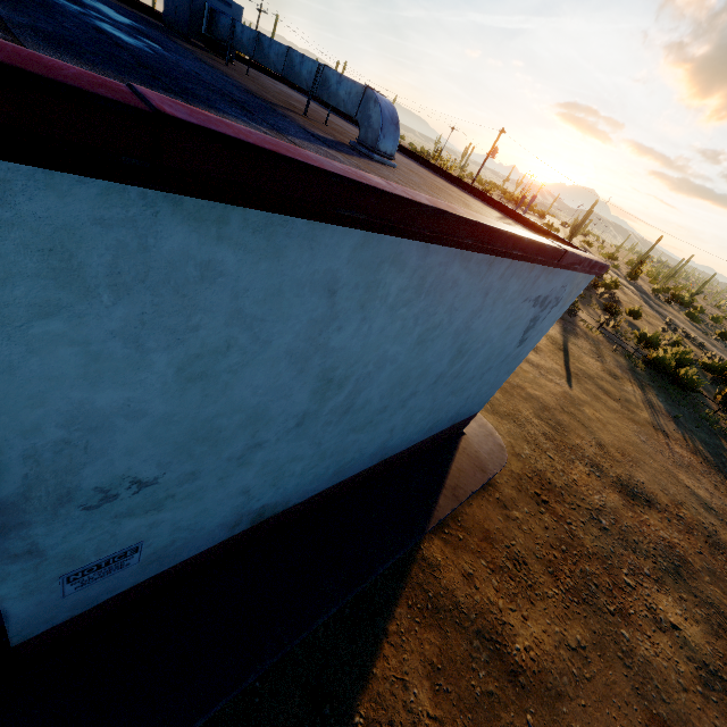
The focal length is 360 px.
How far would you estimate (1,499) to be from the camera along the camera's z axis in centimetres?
199

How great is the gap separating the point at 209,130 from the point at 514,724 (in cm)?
727

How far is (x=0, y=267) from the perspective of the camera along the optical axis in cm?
132

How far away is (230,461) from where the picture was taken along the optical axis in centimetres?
324

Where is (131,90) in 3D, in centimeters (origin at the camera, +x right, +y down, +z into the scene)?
(-87, -102, 136)

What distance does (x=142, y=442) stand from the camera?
2383 mm

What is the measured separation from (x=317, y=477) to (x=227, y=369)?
2.98 meters

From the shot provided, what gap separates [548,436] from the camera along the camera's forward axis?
11.6 meters

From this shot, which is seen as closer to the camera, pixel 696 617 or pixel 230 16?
pixel 230 16

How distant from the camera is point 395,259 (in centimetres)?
277

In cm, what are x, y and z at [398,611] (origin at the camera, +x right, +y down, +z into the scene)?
(52, 371, 544)

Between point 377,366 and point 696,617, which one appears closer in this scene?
point 377,366

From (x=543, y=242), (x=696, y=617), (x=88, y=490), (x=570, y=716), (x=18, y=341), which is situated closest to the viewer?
(x=18, y=341)

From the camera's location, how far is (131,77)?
231 cm

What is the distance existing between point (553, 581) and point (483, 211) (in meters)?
7.11

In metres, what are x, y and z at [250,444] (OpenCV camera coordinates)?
(-1.02, 0.73, 3.27)

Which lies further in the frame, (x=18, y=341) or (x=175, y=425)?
(x=175, y=425)

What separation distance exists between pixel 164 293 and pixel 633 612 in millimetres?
10054

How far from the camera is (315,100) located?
37.6 feet

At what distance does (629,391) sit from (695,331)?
51021 mm

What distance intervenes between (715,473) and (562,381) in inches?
292

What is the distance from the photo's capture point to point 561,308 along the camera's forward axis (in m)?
7.32

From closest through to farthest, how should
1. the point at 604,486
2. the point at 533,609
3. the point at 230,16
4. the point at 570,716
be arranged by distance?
the point at 570,716 → the point at 533,609 → the point at 230,16 → the point at 604,486
